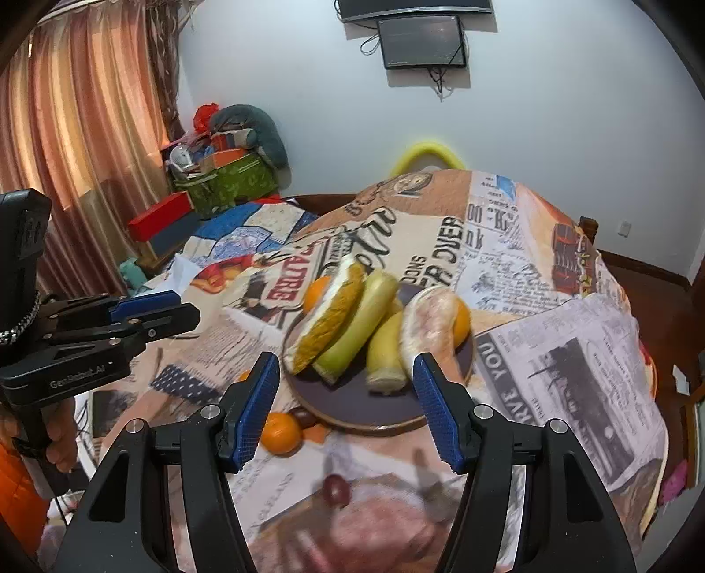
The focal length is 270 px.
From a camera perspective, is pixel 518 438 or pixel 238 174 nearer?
pixel 518 438

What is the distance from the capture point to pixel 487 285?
0.33 meters

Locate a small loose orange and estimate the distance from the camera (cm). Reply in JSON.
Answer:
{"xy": [281, 433], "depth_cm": 19.2}

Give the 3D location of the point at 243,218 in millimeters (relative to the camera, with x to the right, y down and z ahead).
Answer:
(-397, -290, 995)

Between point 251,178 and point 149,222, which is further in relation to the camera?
point 251,178

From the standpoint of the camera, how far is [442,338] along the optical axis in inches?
8.34

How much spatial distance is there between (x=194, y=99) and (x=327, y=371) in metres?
2.27

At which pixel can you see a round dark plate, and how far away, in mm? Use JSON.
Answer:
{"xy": [353, 397], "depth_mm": 233}

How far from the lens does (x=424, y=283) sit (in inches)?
13.94

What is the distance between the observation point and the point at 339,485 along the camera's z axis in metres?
0.16

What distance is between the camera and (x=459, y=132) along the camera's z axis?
1.10 meters

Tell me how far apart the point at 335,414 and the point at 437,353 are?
0.318ft

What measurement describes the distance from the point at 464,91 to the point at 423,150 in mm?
397

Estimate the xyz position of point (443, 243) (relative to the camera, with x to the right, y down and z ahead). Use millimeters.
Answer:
(159, -78, 415)

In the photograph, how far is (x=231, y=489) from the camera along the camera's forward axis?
16.8 cm

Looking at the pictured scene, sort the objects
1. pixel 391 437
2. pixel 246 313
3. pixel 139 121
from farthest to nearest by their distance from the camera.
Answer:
pixel 139 121
pixel 246 313
pixel 391 437

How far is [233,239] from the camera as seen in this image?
93.0 centimetres

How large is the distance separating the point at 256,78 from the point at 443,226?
1.62 m

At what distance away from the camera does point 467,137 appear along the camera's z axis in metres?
1.10
